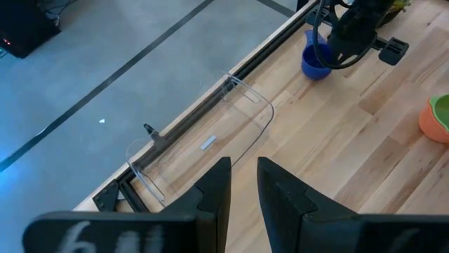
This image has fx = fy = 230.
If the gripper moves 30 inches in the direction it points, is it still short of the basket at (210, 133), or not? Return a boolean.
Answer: false
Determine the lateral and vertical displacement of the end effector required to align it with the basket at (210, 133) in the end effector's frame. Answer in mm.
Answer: It's 48 millimetres left and 133 millimetres down.
